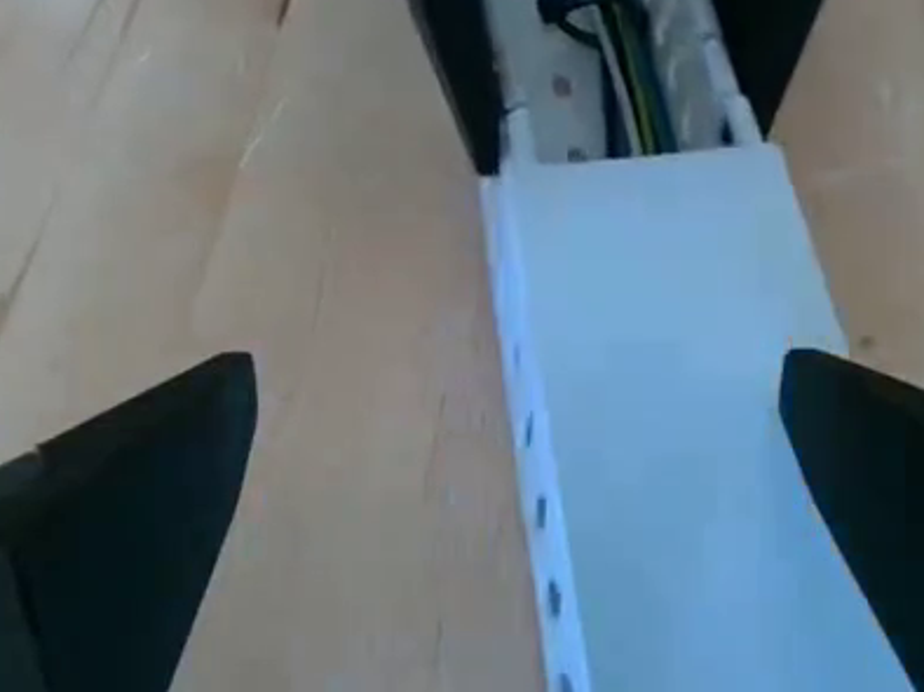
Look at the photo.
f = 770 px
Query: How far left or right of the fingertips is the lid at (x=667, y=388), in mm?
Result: Right 22 mm.
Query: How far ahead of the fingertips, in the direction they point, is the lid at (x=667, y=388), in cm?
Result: 0.8 cm.
